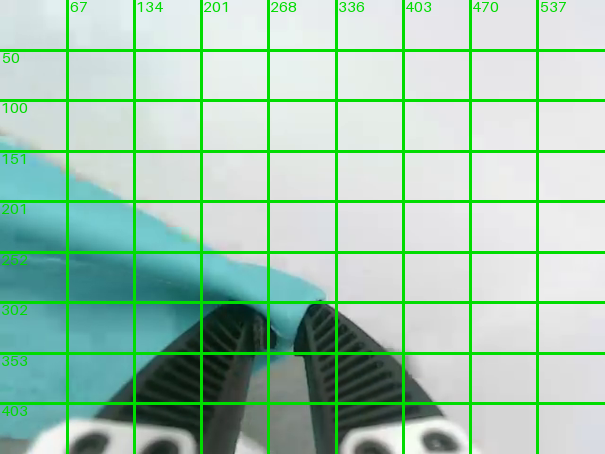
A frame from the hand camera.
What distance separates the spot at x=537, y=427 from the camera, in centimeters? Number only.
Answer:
59
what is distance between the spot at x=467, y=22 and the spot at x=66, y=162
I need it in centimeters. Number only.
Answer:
50
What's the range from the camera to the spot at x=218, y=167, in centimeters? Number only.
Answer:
52
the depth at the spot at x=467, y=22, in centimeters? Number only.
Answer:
49
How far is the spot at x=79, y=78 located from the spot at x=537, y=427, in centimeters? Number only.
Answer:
73
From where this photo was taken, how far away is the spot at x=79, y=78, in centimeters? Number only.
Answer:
47
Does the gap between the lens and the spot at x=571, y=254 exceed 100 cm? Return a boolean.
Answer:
false
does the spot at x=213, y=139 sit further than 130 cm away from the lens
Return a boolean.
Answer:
false
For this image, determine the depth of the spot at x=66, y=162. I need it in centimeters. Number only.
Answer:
51
